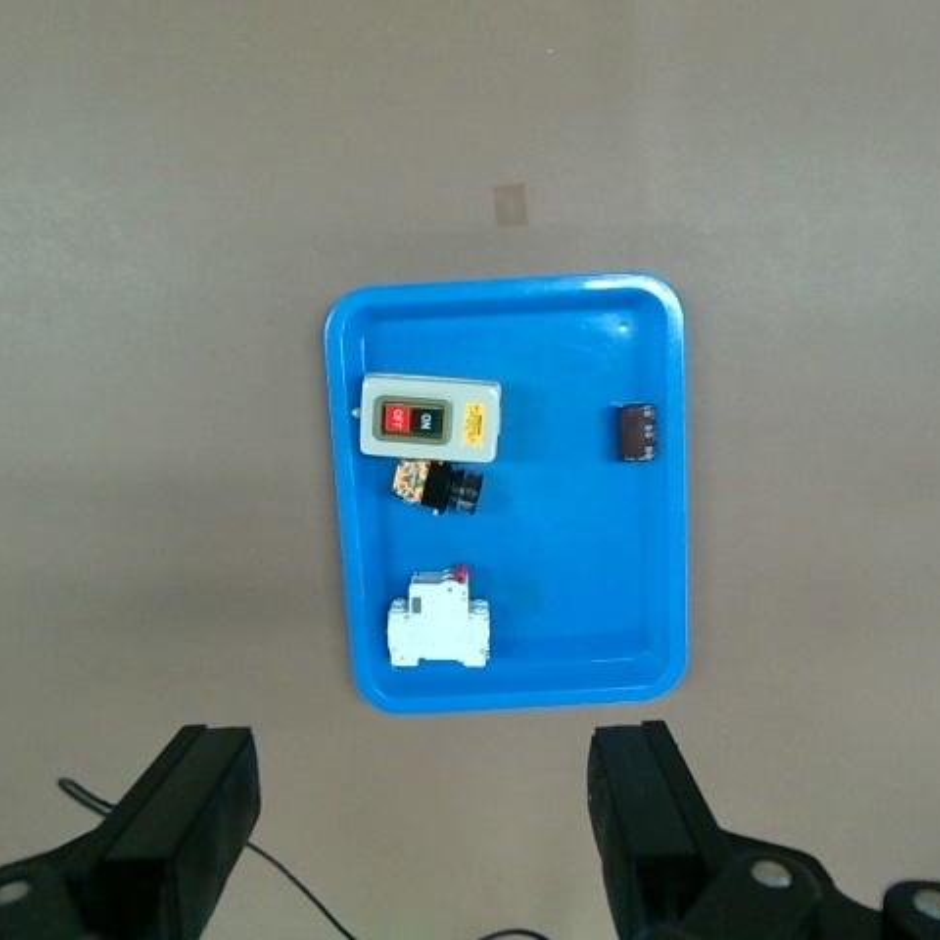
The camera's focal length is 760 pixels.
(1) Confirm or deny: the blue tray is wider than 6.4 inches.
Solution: yes
